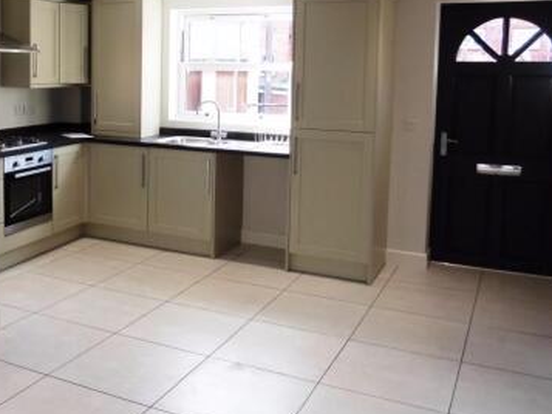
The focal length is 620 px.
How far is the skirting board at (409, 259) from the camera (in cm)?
491.5
